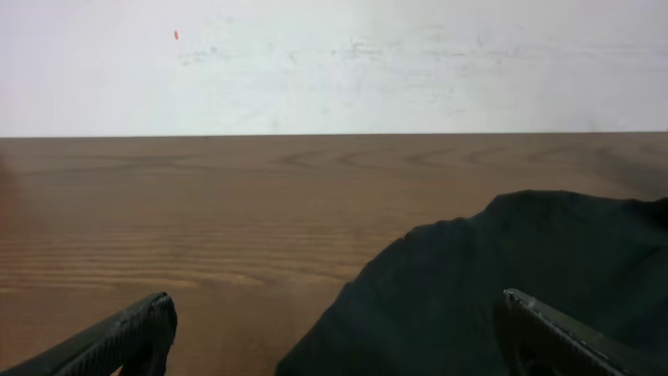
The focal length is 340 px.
Prompt: Give me the side offset to the black garment located at (571, 247), measured from the fingertips. Answer in cm. Just the number. Count right as positive.
Response: 24.4

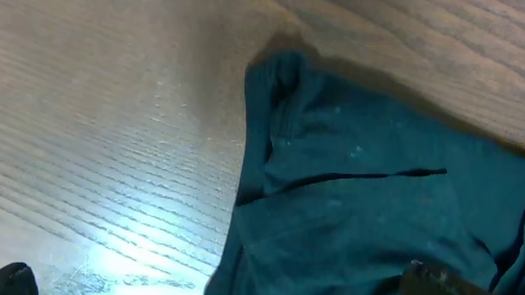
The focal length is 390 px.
Prompt: Give me the side offset to the black garment located at (375, 190), measured from the fingertips. Answer in cm. Just the number. Positive means right.
Response: 9.9

